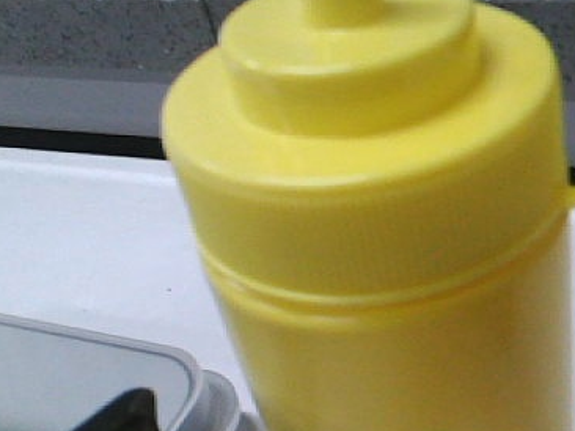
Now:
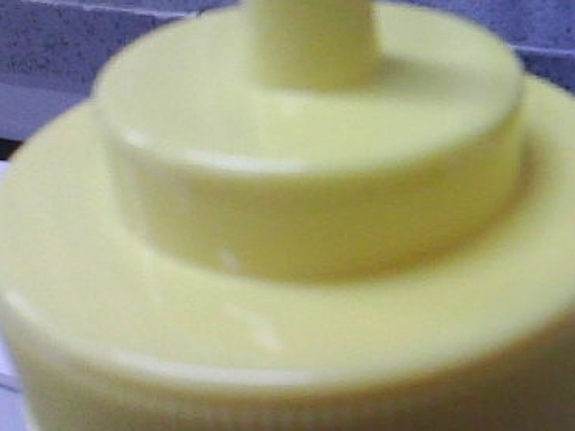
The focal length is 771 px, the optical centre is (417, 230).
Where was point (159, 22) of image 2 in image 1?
[166, 5]
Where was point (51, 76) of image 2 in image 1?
[70, 64]
